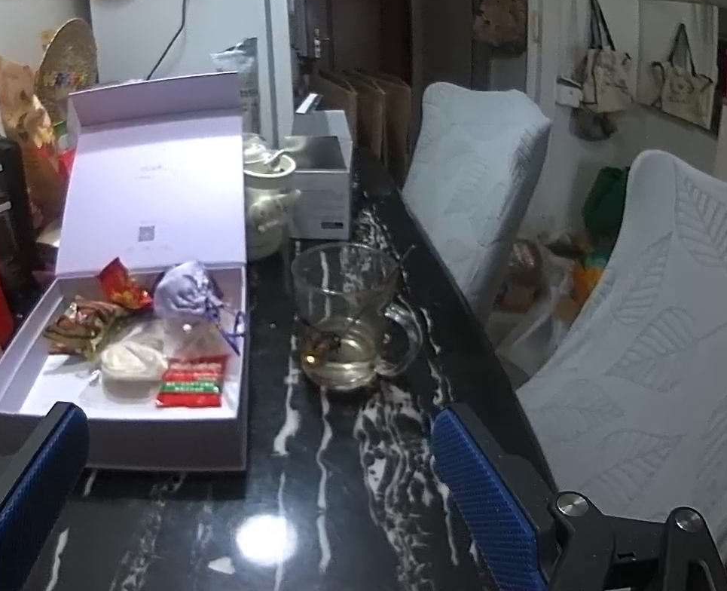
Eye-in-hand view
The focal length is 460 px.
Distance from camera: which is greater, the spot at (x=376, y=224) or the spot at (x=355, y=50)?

spot at (x=355, y=50)

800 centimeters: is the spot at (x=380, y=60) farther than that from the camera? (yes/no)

no

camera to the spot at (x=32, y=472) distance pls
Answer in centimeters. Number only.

7.6

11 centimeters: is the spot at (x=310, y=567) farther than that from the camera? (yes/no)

yes

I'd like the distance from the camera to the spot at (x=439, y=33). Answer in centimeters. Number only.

320.5

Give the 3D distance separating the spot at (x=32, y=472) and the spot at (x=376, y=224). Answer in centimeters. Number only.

68.3

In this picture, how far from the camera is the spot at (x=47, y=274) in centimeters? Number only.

49.2

